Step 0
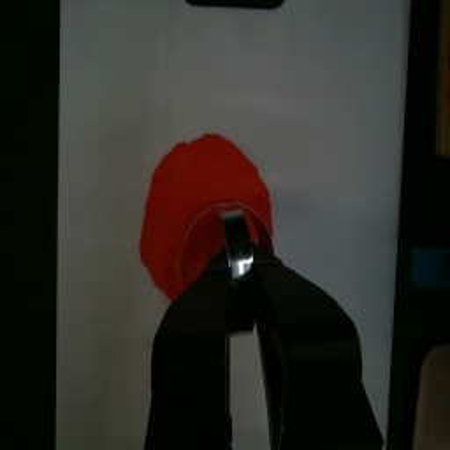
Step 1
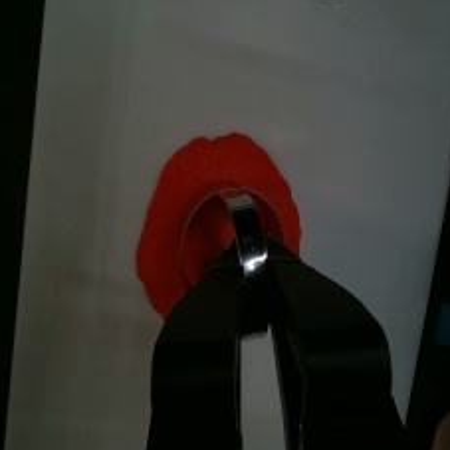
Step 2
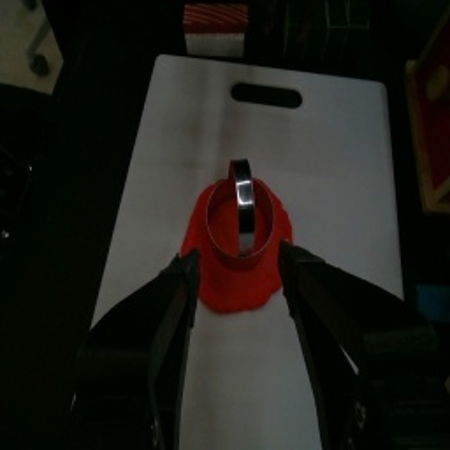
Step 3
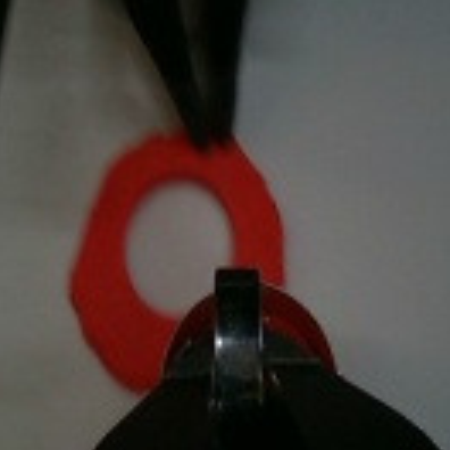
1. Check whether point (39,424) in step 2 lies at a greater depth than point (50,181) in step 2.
no
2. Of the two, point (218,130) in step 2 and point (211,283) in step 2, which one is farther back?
Between point (218,130) in step 2 and point (211,283) in step 2, the more distant from the lens is point (218,130) in step 2.
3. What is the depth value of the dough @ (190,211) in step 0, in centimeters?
The dough @ (190,211) in step 0 appears at a camera distance of 21.7 cm.
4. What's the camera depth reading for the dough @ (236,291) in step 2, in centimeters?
The distance between the lens and the dough @ (236,291) in step 2 is 24.3 cm.
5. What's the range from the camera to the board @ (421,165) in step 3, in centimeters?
The board @ (421,165) in step 3 lies at roughly 28.0 cm from the camera.
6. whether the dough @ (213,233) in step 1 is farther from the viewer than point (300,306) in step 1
yes
